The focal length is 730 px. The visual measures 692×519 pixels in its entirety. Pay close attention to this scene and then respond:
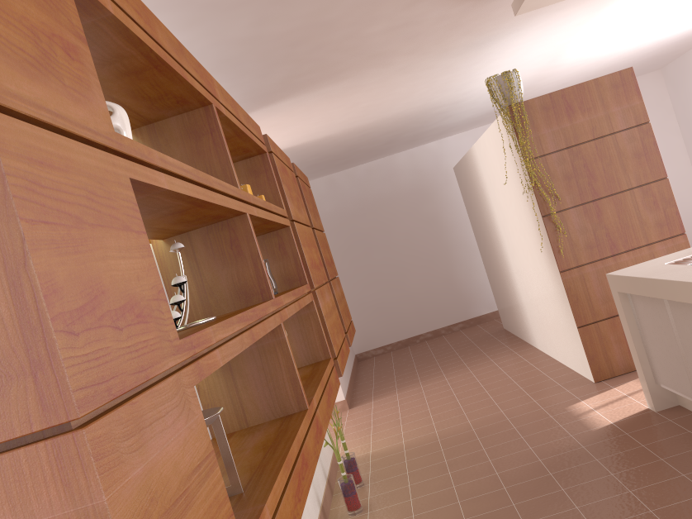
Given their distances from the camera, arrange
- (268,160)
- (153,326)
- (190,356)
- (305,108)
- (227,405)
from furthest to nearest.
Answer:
(305,108) → (268,160) → (227,405) → (190,356) → (153,326)

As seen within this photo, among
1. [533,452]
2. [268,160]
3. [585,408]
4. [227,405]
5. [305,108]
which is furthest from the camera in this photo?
[305,108]

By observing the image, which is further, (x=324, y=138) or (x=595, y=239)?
(x=324, y=138)

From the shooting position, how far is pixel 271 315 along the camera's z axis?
2124 millimetres

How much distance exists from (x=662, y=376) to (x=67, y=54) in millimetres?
3639

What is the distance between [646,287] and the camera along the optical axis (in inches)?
140

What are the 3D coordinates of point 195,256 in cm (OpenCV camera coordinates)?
(-45, -1, 218)

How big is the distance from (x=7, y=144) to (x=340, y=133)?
6304 mm

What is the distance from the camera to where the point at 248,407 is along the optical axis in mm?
2176

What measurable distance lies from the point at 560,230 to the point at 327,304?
2018mm

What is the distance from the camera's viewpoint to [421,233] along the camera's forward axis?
32.0 feet

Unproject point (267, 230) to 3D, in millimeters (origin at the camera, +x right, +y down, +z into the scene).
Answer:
(-331, -120, 3085)

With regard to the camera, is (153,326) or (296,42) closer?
(153,326)

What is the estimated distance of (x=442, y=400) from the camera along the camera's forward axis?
5.98m

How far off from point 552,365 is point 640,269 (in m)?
2.21

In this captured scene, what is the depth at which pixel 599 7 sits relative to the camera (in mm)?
5159

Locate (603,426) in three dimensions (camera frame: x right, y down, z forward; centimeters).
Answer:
(144, 93, 409)

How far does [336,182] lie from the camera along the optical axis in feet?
32.2

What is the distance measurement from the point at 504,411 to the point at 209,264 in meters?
3.39

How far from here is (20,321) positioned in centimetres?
74

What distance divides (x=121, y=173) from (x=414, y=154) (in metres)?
8.82

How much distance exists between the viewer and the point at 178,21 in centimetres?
311

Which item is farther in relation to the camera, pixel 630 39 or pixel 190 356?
pixel 630 39
